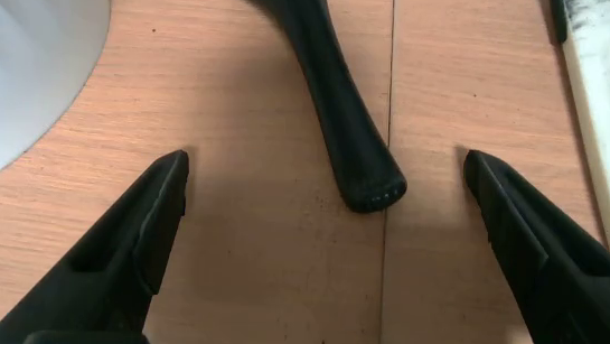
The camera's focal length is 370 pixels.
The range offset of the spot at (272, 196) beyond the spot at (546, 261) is 56 mm.
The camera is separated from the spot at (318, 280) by 129 mm.
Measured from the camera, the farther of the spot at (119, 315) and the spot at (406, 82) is the spot at (406, 82).
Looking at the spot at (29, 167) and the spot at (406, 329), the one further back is the spot at (29, 167).
